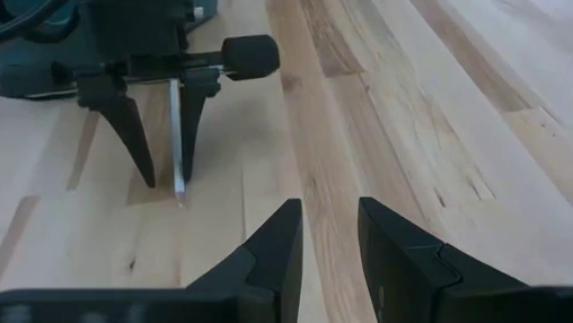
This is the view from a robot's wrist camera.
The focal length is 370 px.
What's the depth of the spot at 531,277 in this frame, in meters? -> Its depth is about 0.215 meters.
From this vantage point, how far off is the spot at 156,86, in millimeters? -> The camera is 379 millimeters from the spot at 156,86.
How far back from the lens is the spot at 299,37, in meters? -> Its depth is about 0.414 meters.
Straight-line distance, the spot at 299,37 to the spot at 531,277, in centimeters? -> The distance is about 31.8 centimeters.
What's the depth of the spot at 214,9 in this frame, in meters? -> 0.459 meters.
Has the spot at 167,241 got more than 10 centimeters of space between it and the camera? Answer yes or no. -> Yes.
